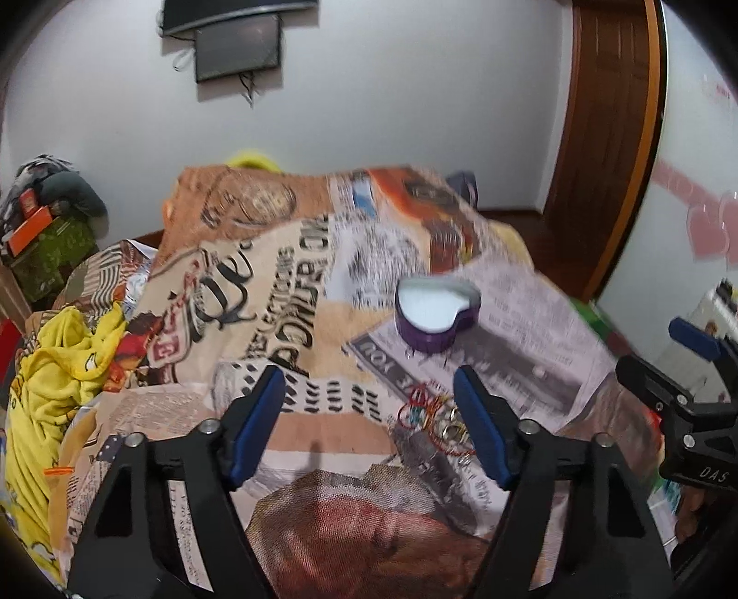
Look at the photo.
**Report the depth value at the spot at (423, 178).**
76.0 centimeters

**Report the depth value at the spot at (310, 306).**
31.4 centimeters

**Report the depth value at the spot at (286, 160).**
126.2 centimeters

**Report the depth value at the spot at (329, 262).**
37.4 centimeters

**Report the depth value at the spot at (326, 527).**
12.5 centimeters

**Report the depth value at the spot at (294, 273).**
36.4 centimeters

